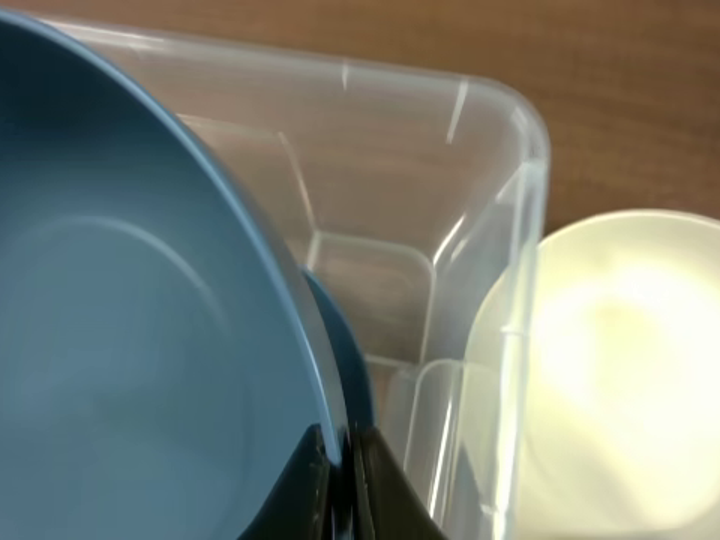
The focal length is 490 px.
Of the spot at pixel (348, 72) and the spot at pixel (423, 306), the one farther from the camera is the spot at pixel (423, 306).
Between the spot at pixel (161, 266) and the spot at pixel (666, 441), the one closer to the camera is the spot at pixel (161, 266).
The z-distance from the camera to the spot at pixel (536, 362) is 27 cm.
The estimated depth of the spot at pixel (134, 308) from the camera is 13 cm.
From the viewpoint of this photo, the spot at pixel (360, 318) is 28 cm away.
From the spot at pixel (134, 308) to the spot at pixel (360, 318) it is 16 cm.
